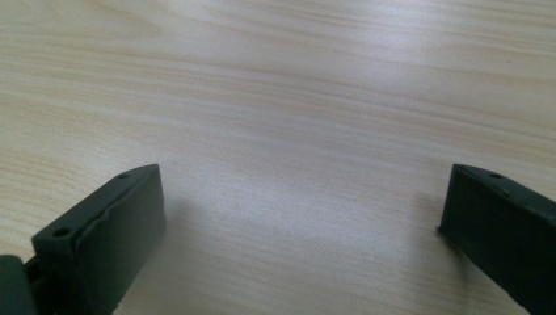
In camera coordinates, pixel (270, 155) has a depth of 11.0 cm.
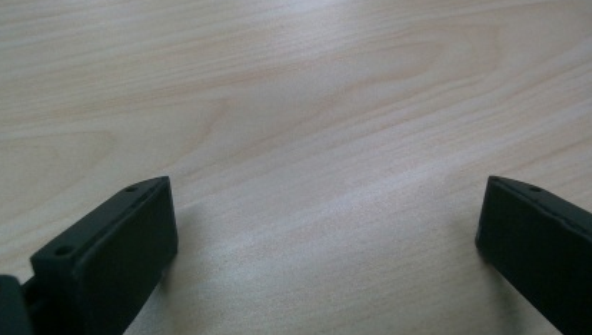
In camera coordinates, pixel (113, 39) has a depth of 13.8 cm.
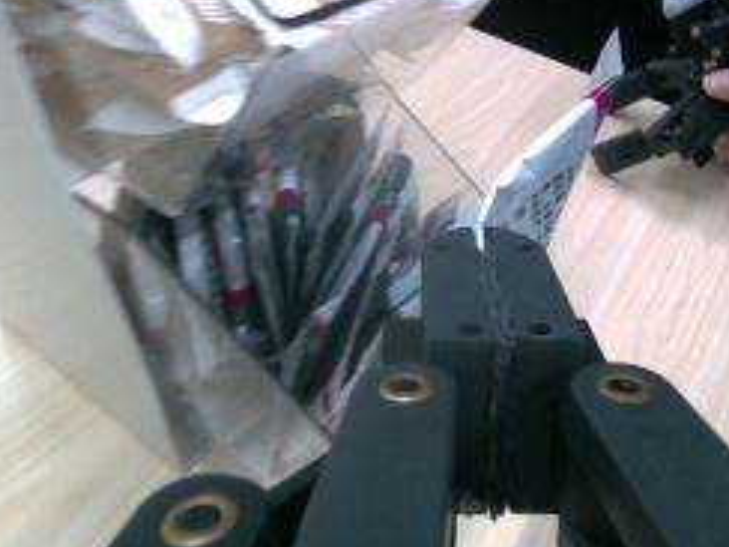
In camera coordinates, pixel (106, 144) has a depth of 18.1 cm.
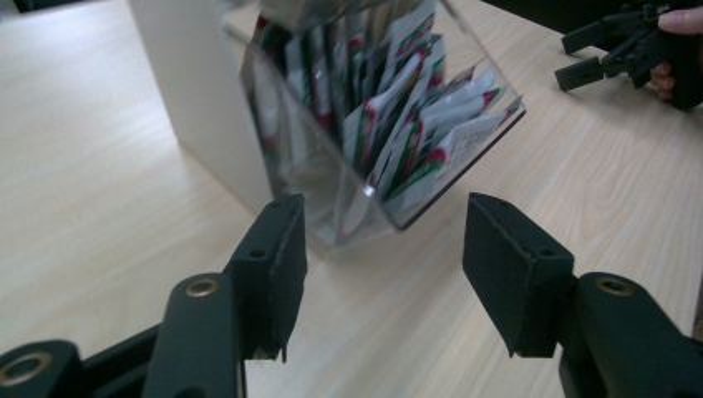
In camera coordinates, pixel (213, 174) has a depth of 25.4 cm.
